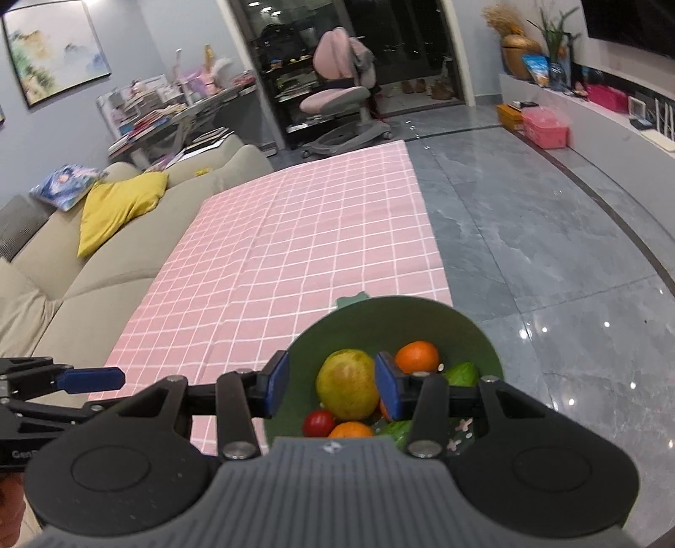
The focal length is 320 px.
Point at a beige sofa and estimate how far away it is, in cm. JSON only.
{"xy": [106, 261], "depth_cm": 91.4}
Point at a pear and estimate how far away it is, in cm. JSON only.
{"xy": [346, 384], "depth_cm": 26.9}
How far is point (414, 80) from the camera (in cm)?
321.9
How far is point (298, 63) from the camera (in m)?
2.031
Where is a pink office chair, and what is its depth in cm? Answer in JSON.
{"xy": [338, 94], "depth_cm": 176.7}
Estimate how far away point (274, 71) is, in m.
2.102
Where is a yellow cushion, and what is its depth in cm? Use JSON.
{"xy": [118, 207], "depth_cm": 111.4}
